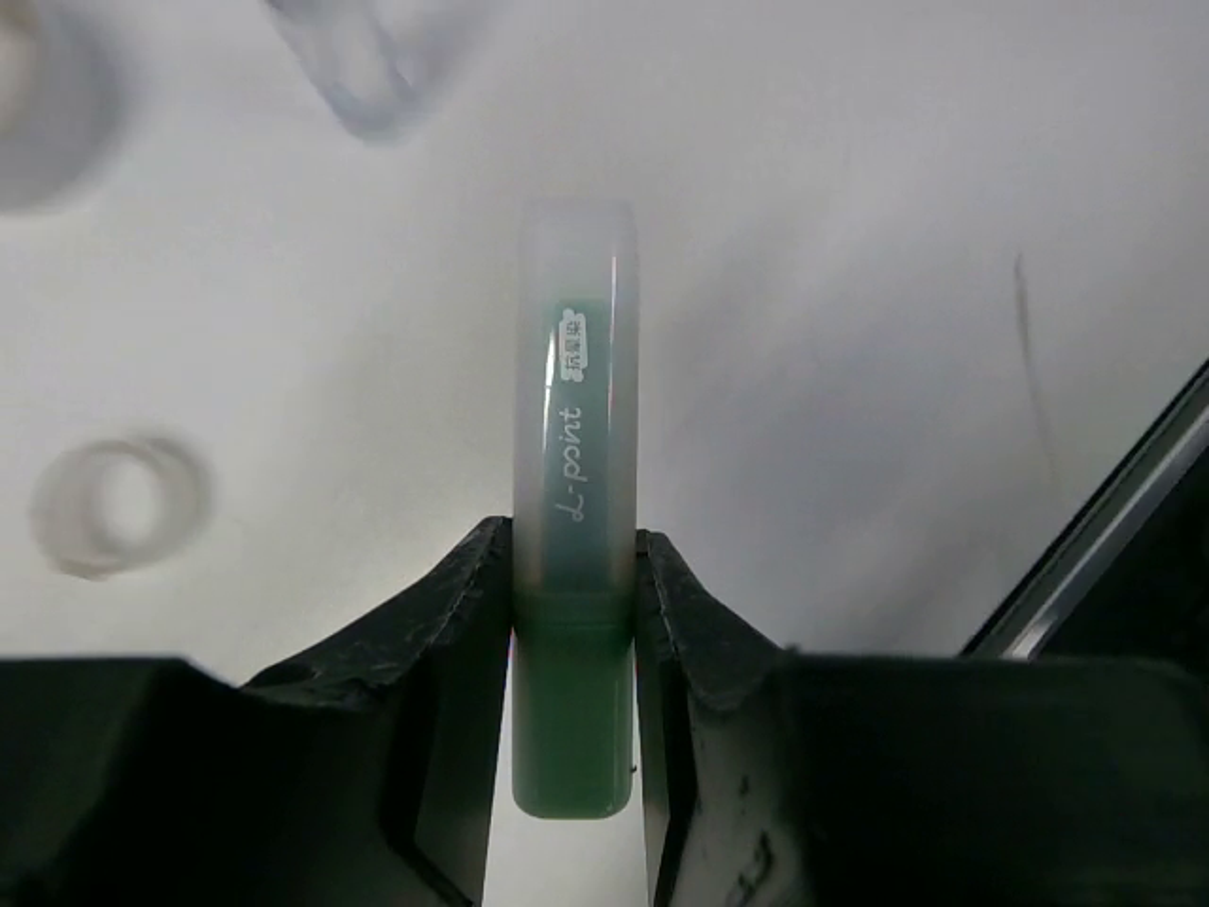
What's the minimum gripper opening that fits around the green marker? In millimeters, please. About 21 millimetres
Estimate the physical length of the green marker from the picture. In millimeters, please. About 109 millimetres
